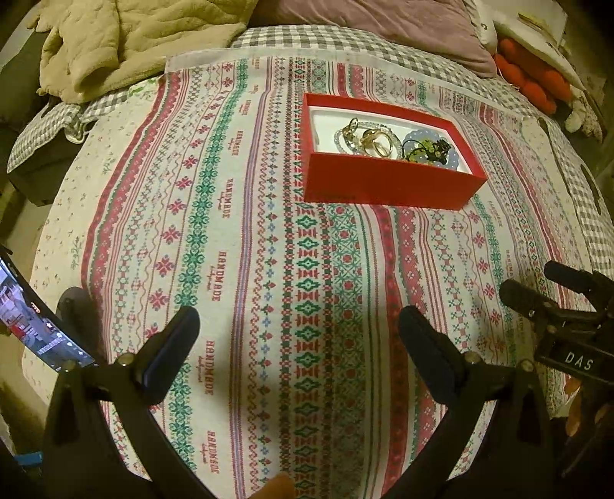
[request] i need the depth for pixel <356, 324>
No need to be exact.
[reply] 16 centimetres
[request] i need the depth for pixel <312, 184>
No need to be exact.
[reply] 18 centimetres
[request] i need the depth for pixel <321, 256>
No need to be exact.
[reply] 18 centimetres
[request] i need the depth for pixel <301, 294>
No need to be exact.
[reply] 17 centimetres
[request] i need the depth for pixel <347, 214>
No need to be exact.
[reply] 20 centimetres
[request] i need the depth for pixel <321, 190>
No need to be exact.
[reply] 19 centimetres
